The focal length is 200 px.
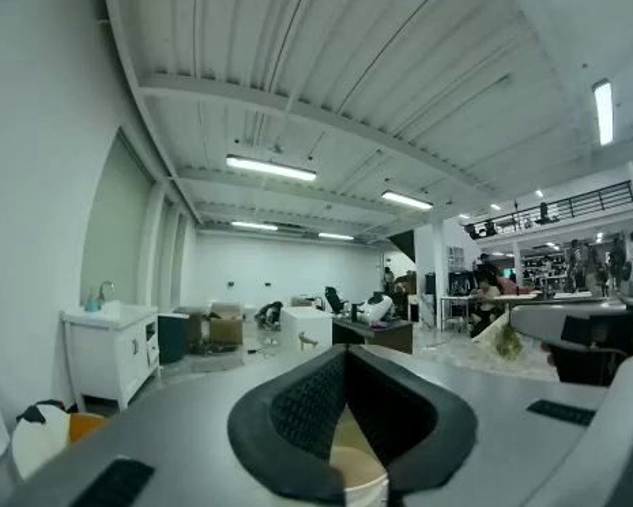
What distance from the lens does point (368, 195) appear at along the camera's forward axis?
403.2 cm

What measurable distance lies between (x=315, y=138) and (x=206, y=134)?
1.405m

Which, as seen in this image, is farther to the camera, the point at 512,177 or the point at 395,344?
the point at 512,177

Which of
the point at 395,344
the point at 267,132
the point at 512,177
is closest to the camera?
the point at 395,344

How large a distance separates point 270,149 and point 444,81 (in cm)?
189.9

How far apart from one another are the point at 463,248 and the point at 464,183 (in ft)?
10.218

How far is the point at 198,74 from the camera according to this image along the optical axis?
1.399m

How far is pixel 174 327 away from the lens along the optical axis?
237.7 centimetres

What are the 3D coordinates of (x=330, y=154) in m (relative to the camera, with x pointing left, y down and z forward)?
(-0.170, -1.398, 2.725)

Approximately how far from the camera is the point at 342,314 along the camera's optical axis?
90.44 inches

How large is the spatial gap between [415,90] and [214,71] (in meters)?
1.892

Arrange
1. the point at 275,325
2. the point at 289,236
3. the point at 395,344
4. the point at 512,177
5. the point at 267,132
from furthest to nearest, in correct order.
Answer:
the point at 289,236 → the point at 275,325 → the point at 512,177 → the point at 267,132 → the point at 395,344

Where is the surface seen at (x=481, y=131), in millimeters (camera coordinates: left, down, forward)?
(-1971, -1496, 1792)

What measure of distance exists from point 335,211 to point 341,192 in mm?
1055

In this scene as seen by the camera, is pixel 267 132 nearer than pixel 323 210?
Yes

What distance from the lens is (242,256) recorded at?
17.588ft

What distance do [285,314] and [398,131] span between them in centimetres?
354.3

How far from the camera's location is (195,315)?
340.9cm

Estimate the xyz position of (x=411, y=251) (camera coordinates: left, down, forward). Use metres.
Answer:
(-2.622, -0.043, 5.295)

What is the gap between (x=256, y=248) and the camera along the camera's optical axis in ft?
17.864

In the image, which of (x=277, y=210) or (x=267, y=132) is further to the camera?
(x=277, y=210)

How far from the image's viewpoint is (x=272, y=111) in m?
1.705

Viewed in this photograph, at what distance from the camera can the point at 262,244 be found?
5481mm
